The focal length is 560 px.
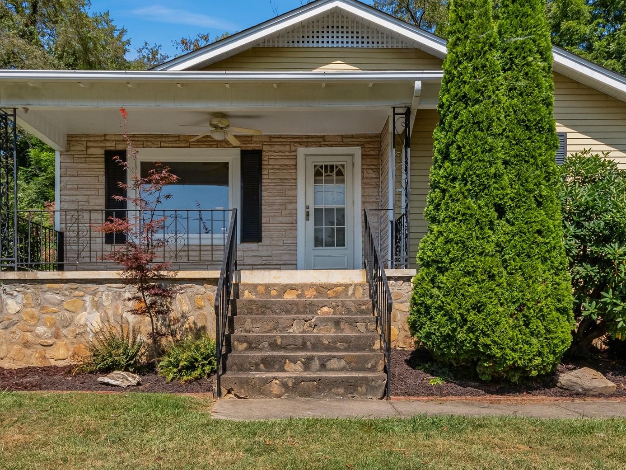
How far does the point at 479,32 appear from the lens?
580 centimetres

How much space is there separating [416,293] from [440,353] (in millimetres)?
680

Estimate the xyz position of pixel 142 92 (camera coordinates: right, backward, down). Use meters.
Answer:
(-2.12, -7.03, -1.77)

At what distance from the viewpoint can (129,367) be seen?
6.17 metres

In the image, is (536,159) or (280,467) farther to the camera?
(536,159)

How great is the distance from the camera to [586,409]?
4.87 meters

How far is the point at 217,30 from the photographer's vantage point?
2283 centimetres

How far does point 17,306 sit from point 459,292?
5025 mm

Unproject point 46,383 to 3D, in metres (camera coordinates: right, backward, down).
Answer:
(-2.75, -5.82, 1.53)

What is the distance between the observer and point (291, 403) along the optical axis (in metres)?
5.06

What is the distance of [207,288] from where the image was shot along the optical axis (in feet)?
21.9

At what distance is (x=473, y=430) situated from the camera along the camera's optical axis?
13.6 feet

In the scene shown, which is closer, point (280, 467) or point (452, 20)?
point (280, 467)

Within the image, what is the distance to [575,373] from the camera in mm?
5830

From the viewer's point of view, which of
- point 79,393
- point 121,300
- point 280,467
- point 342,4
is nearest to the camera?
point 280,467

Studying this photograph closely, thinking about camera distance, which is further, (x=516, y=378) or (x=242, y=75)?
(x=242, y=75)

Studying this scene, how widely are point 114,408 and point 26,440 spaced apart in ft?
2.81

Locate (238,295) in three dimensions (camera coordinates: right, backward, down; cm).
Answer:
(-88, -664, 72)

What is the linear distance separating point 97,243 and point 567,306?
6.72m

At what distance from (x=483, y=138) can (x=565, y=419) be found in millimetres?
2755

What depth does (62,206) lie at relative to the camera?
8875mm

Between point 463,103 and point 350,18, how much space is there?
3.86m

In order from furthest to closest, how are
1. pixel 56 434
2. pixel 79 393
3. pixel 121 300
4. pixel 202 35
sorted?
pixel 202 35 → pixel 121 300 → pixel 79 393 → pixel 56 434
